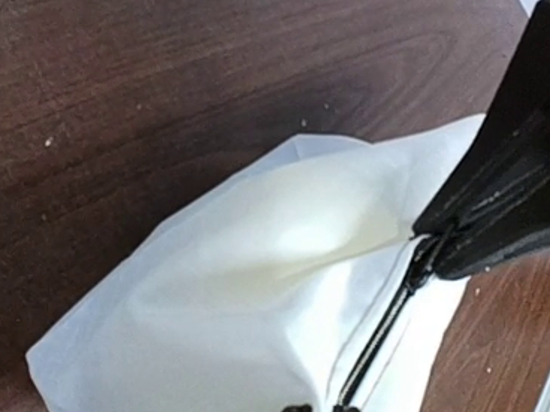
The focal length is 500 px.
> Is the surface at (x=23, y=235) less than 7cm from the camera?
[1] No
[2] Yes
1
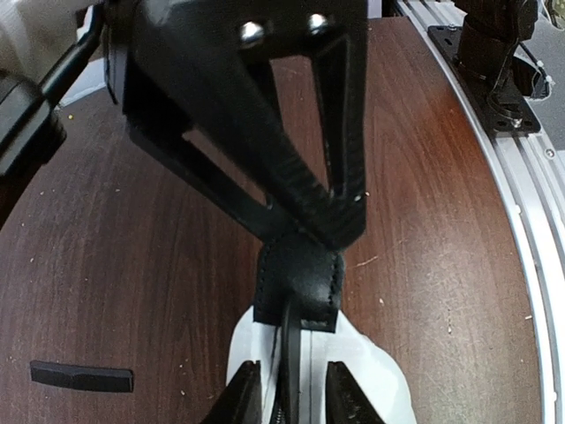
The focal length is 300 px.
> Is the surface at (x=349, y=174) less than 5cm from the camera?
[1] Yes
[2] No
2
